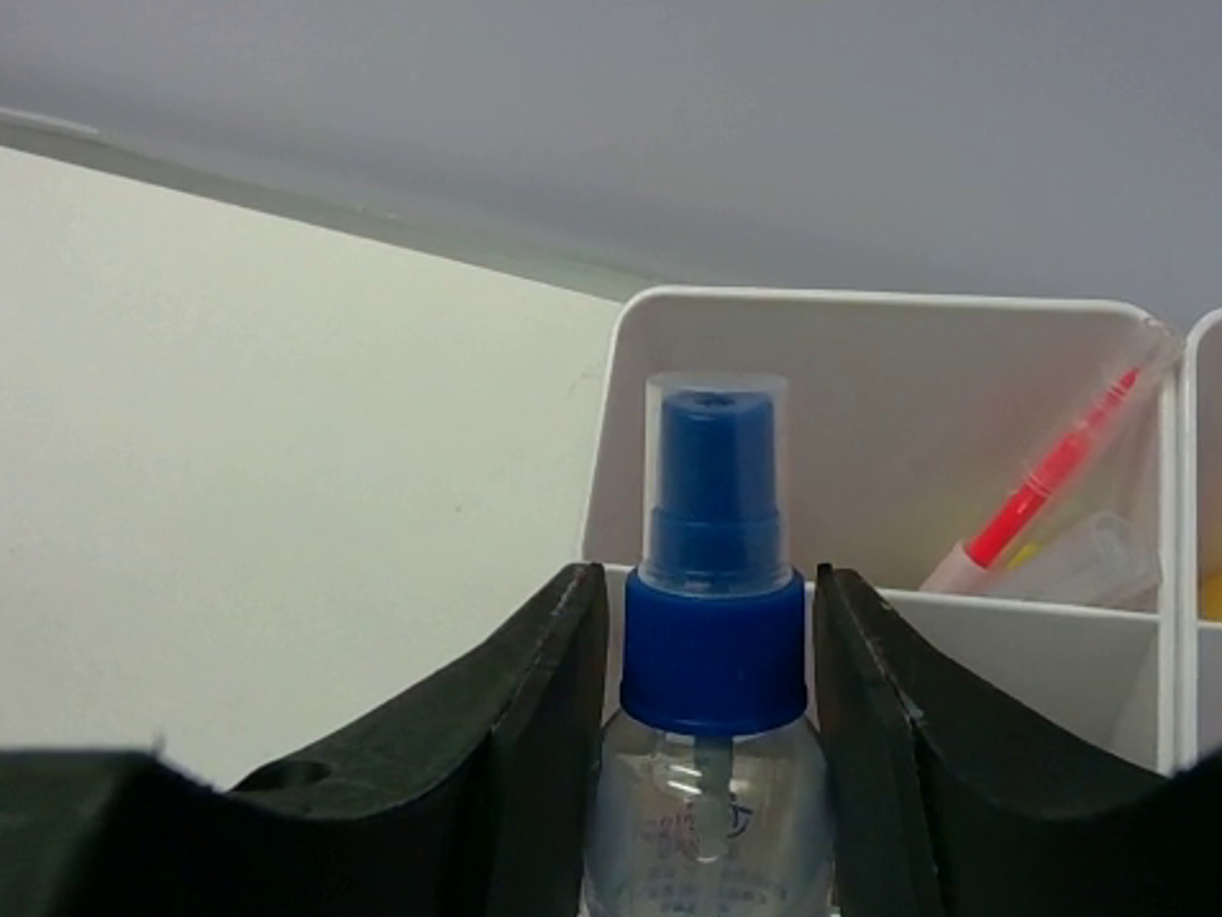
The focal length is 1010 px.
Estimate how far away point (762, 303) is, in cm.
17.1
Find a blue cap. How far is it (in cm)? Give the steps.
Position in the image: (718, 595)
Endpoints: (712, 377), (712, 733)
Size in pixels = 733 − 377 = 356 px
Real size ≈ 4.3 cm
Distance from the camera = focal length × real size ÷ size in pixels = 1010 × 4.3 ÷ 356 = 12.2 cm
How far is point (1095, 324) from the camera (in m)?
0.159
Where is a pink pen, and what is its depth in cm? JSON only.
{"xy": [1133, 377], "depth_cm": 16.0}
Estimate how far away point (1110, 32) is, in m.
0.276
